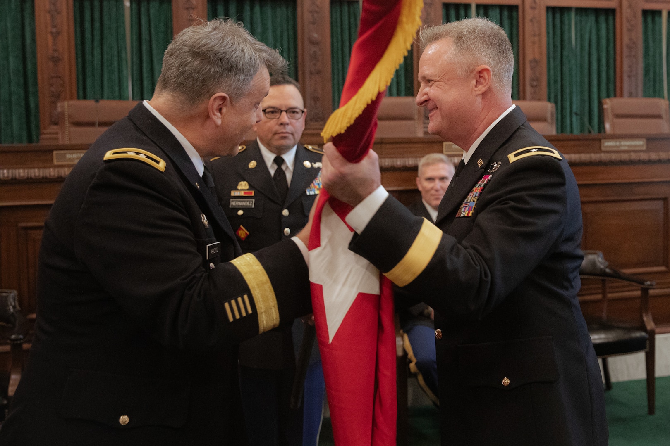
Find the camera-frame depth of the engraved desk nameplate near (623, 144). 167.5in
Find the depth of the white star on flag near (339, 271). 85.3in
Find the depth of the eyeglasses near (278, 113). 127.4in
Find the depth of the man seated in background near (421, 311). 141.9in
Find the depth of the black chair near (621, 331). 145.5in
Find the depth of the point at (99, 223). 81.9in
